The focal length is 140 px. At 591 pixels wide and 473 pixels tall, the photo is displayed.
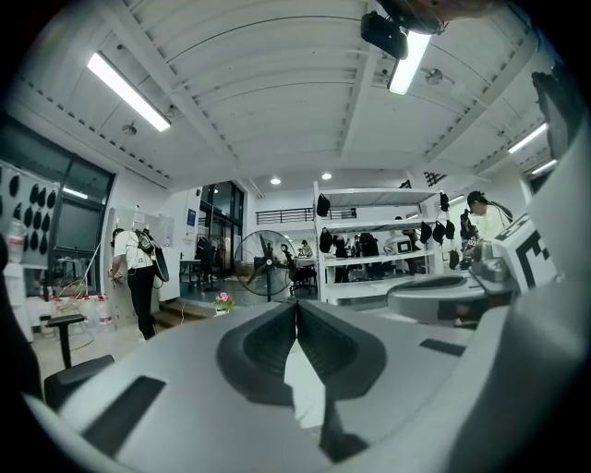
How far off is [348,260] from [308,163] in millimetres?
1759

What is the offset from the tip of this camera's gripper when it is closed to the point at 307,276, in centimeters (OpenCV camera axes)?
(26.5, 92.0, 287.7)

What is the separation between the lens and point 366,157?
86.26 inches

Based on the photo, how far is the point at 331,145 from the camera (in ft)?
6.884

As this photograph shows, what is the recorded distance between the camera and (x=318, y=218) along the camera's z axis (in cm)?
156.4

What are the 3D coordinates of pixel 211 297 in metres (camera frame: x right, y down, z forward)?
(-1.730, 1.335, 2.486)

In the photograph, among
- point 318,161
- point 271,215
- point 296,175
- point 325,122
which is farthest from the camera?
point 271,215

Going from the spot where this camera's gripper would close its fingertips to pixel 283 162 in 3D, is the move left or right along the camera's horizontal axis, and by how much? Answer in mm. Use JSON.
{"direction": "left", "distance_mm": 197}

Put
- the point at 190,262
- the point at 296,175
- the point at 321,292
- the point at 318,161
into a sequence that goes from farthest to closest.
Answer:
the point at 296,175, the point at 190,262, the point at 318,161, the point at 321,292

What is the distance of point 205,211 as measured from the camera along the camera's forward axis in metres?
4.433

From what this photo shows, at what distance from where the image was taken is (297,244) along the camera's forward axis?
24.890 ft

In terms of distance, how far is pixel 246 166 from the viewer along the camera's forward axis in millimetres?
2366

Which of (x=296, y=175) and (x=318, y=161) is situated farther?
(x=296, y=175)

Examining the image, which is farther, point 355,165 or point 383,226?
point 355,165

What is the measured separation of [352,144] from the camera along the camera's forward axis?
2.048 metres

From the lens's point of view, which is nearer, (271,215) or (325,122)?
(325,122)

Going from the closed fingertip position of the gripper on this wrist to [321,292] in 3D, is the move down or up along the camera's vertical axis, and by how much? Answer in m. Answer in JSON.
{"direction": "down", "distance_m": 0.596}

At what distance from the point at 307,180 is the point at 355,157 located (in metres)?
5.272

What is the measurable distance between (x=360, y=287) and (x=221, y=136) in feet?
9.613

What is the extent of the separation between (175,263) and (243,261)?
1.993 m

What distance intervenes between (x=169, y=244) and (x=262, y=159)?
2.566 meters

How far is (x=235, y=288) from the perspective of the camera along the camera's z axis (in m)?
3.320

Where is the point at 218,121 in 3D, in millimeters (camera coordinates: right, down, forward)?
(-1034, -1511, 1453)

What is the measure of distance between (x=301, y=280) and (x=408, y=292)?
10.103 ft

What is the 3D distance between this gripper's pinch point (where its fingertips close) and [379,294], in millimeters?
1673

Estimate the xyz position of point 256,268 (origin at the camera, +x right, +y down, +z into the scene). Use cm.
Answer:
(-45.0, 42.0, 157.6)

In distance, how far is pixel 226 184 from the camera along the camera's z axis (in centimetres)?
583.2
